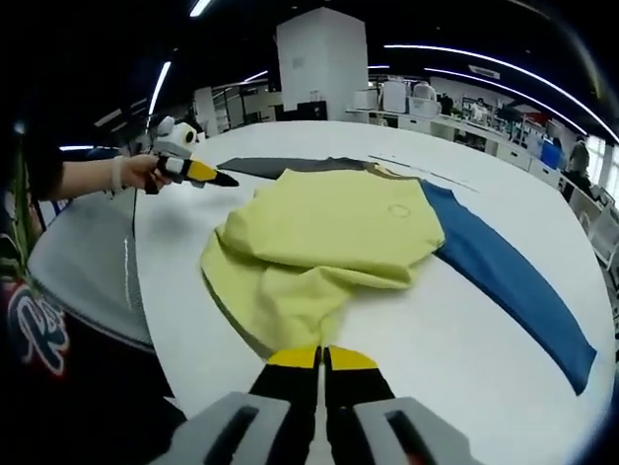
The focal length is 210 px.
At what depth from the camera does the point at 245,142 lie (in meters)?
0.87

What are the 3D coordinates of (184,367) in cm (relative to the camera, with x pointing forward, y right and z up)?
(12.6, -10.9, -11.2)

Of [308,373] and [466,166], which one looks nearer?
[308,373]

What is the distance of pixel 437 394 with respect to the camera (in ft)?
0.30

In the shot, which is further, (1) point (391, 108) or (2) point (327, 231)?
(1) point (391, 108)

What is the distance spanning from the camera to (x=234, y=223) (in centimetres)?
22.5

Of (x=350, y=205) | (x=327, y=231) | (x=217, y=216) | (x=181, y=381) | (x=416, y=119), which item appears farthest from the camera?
(x=416, y=119)

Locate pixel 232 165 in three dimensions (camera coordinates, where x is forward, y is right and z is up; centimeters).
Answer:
(57.1, -23.1, 20.3)

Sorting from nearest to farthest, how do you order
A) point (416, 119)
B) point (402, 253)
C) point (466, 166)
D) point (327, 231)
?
point (402, 253)
point (327, 231)
point (466, 166)
point (416, 119)

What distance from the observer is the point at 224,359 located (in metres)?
0.14

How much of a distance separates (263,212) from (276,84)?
3602 millimetres

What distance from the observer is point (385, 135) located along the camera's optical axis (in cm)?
75.7

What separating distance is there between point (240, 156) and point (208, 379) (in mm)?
667

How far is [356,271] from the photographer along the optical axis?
18.5 centimetres

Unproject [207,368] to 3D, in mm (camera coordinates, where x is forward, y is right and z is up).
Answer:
(127, -85, -108)

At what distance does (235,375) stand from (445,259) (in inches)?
9.22

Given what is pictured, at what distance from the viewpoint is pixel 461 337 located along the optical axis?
12.2cm

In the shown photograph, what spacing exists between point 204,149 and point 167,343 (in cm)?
110.3

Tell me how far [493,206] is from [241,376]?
0.46m

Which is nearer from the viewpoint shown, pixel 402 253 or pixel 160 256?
pixel 402 253

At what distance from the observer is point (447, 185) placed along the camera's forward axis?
0.35 metres

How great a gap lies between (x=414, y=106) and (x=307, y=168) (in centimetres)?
215.1

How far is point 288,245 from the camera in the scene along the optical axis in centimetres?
21.5
